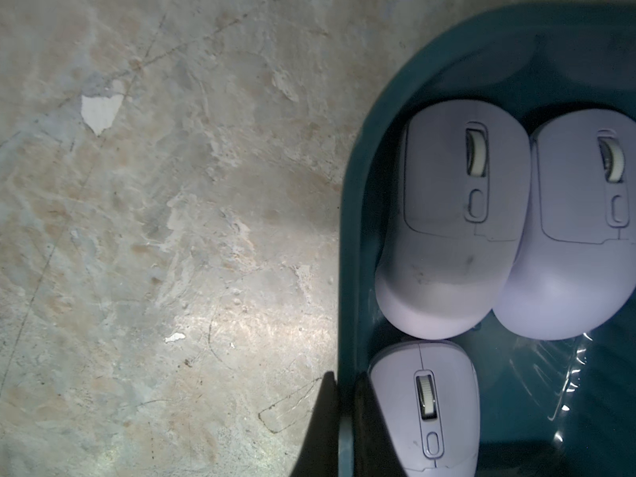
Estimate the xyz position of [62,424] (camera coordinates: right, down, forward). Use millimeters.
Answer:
(-155, 106, 178)

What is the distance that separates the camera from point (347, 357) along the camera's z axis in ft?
0.275

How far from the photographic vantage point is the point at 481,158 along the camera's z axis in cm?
10.0

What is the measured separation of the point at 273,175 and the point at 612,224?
14.8 centimetres

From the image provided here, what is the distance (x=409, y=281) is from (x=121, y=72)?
0.156m

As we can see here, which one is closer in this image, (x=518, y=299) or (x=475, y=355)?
(x=518, y=299)

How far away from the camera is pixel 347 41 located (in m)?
0.122

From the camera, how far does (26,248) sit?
151 millimetres

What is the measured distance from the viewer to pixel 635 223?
0.322ft

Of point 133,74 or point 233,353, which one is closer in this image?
point 133,74

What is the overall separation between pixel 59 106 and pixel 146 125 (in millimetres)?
38

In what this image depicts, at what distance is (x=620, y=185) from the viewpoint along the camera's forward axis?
9.8 centimetres

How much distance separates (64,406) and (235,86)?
0.660 feet

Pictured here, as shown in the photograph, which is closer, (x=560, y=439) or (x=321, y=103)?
(x=321, y=103)

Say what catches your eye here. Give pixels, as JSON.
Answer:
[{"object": "dark blue box", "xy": [351, 247]}]

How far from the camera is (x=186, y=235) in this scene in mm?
147

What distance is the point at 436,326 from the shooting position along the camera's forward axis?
0.115 m

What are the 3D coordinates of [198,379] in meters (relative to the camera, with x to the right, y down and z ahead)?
(-0.070, 0.079, 0.168)
